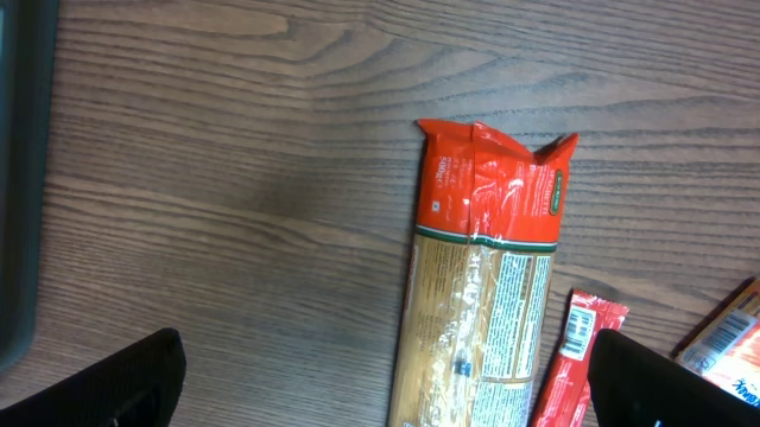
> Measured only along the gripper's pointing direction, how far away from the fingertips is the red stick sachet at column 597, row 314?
Roughly 12.0 cm.
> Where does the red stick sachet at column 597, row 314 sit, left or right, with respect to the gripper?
Right.
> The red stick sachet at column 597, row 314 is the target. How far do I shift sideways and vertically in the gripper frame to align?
13.7 cm to the right, 9.2 cm down.
